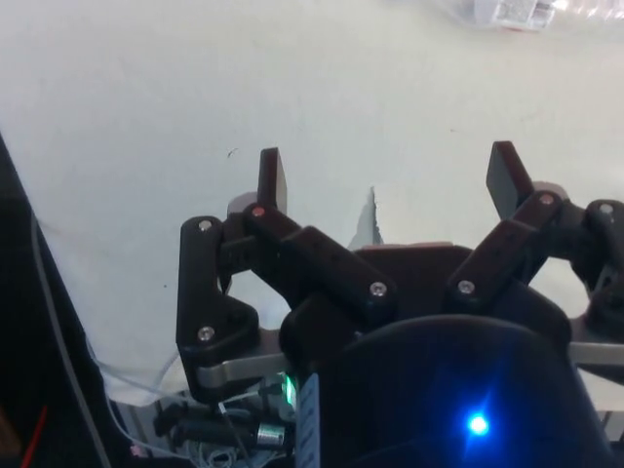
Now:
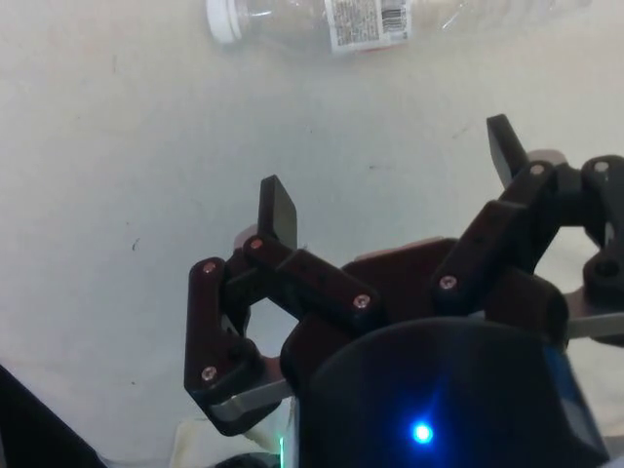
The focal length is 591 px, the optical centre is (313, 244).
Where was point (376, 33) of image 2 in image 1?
[526, 17]
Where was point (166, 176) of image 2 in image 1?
[287, 97]
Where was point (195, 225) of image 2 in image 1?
[290, 147]
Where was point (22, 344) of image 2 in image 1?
[79, 225]
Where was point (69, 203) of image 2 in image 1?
[193, 100]
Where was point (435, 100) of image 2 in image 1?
[519, 88]
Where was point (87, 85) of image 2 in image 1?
[261, 0]
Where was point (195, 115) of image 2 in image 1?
[335, 50]
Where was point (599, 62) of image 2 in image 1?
out of view
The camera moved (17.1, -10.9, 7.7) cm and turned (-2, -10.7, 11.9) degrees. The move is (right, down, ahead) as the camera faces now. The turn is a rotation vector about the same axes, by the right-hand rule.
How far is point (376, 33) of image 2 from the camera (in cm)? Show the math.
Match in image 1: (526, 17)
Lens distortion: small
Corrected for the turn = (526, 17) rotated by (2, 10.7, -11.9) degrees = (604, -83)
Shift in x = 604 - 376 = 228 px
Pixels from centre = 604 - 313 = 291 px
Depth = (focal length * move right - pixels from centre * move ahead) / shift = (591 * 17.1 - 291 * 7.7) / 228 = (10106.1 - 2240.7) / 228 = 7865.4 / 228 = 34.5 cm
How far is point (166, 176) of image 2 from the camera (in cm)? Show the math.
Match in image 1: (287, 97)
Lens distortion: small
Corrected for the turn = (287, 97) rotated by (2, 10.7, -11.9) degrees = (365, 71)
Shift in x = 365 - 166 = 199 px
Pixels from centre = 365 - 313 = 52 px
Depth = (focal length * move right - pixels from centre * move ahead) / shift = (591 * 17.1 - 52 * 7.7) / 199 = (10106.1 - 400.4) / 199 = 9705.7 / 199 = 48.8 cm
